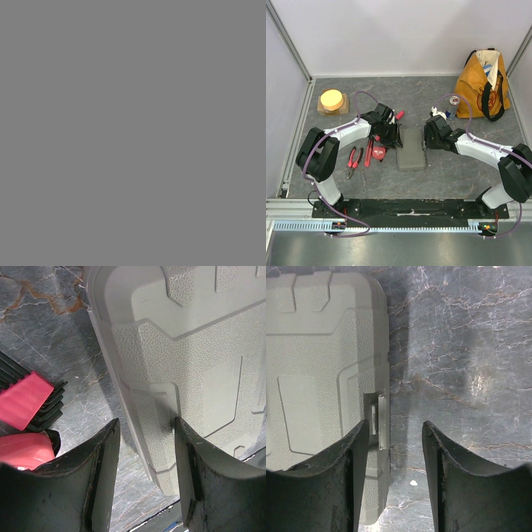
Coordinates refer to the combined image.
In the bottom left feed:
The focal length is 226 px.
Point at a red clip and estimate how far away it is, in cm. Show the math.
Location: (16, 397)
Endpoints: (0, 420), (35, 372)
Size in the image = sqrt((35 - 0)^2 + (420 - 372)^2) = 59 px
Real size: about 3.5 cm
Depth = focal length * real size / size in the image = 226 * 3.5 / 59 = 13.4 cm
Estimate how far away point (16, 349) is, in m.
0.123
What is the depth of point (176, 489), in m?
0.197
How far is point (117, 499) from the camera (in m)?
0.252
